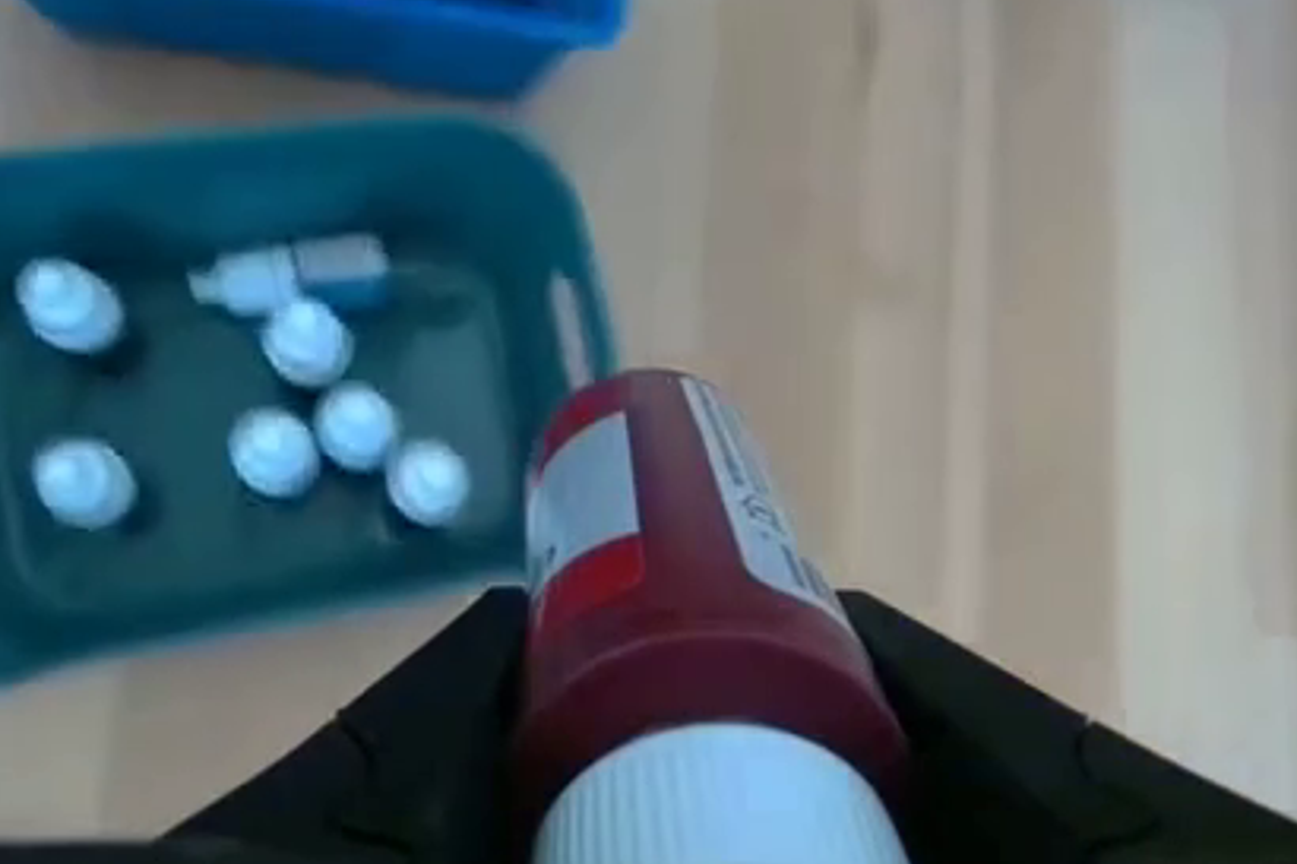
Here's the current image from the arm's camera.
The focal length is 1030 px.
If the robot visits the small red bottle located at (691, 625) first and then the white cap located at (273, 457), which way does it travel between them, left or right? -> left
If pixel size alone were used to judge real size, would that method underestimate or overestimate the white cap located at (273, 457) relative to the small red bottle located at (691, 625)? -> underestimate
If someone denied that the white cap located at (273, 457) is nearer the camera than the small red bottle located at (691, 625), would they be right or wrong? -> right
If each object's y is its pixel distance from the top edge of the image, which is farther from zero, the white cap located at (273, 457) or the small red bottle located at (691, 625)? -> the small red bottle
